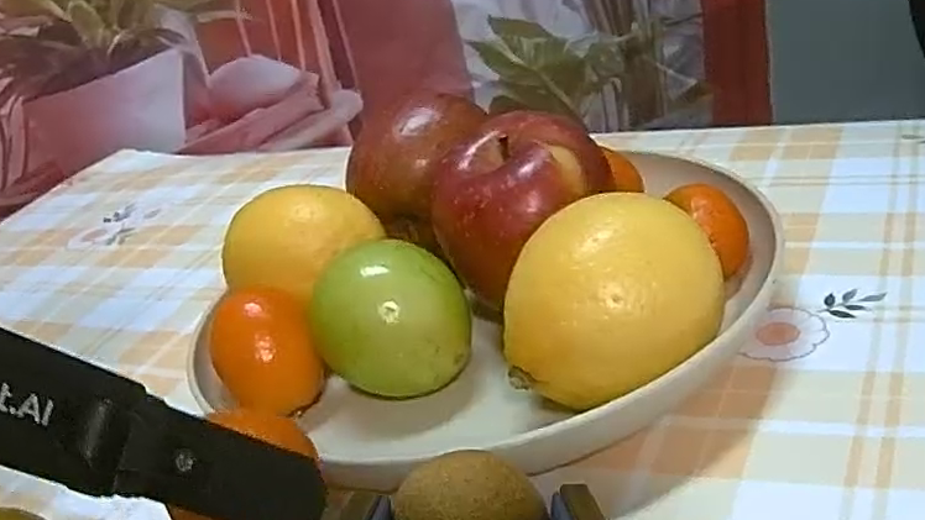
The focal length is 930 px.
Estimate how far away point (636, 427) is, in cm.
22.3
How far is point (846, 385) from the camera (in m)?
0.238
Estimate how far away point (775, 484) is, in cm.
21.3
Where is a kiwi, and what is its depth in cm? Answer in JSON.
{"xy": [468, 518], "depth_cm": 13.7}
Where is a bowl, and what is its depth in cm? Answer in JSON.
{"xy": [454, 418], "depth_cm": 26.8}
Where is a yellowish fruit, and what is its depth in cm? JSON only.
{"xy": [620, 289], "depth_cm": 22.7}
